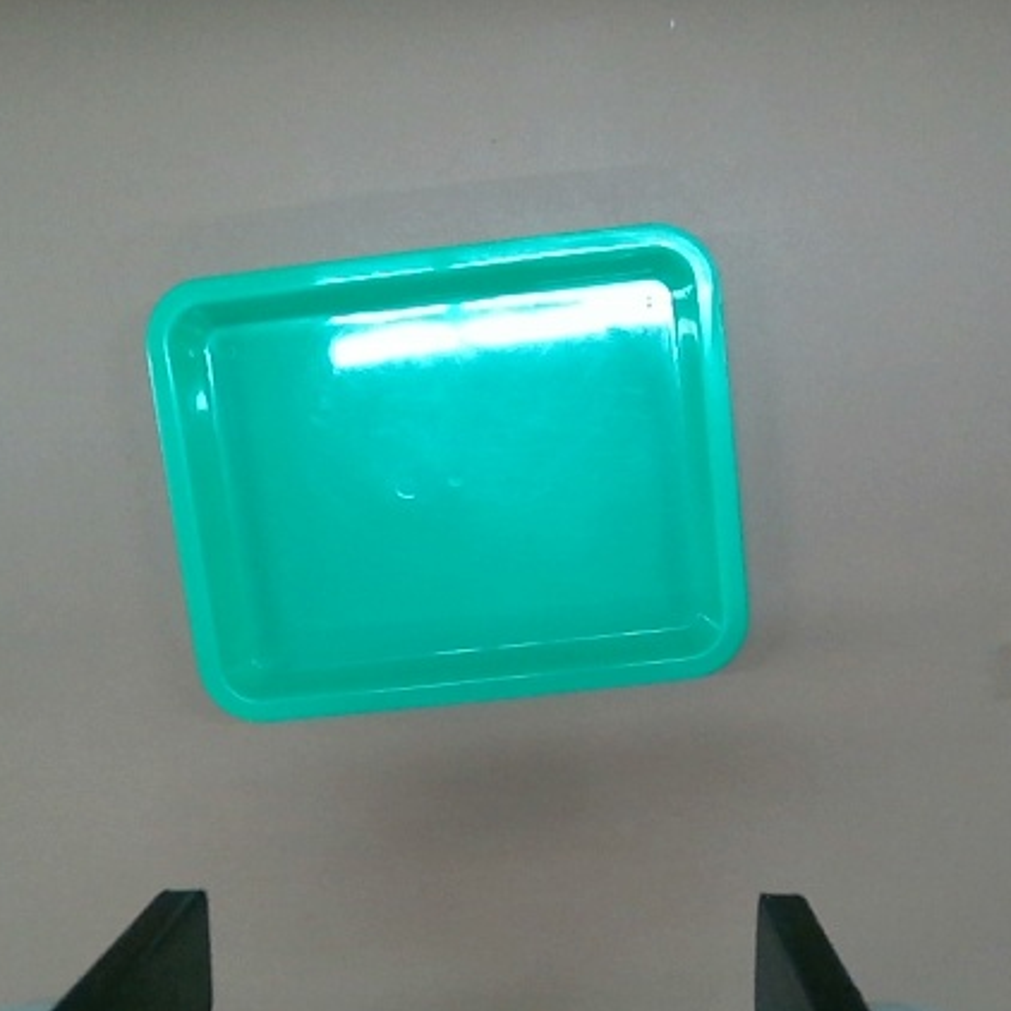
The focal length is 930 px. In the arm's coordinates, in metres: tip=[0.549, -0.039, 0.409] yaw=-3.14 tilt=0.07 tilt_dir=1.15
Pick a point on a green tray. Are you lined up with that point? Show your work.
Green tray: at (453, 487)
Going straight down, the gripper lands at: (547, 560)
Offset right in the picture ≈ -0.057 m
Offset up in the picture ≈ 0.046 m
Picture right, in the arm's axes = (cos(yaw), sin(yaw)) = (cos(-3.14), sin(-3.14)) = (-1.000, -0.002)
Picture up, in the arm's axes = (-sin(yaw), cos(yaw)) = (0.002, -1.000)
Move = offset right × picture right + offset up × picture up = -0.057 × (-1.000, -0.002) + 0.046 × (0.002, -1.000) = (0.057, -0.046) m
New position = tip + move = (0.549, -0.039) + (0.057, -0.046) = (0.606, -0.085) m
Length of the move = √(0.057² + (-0.046)²) = 0.073 m
Lined up (within 0.02 m)? 0.073 ≥ 0.02, so no
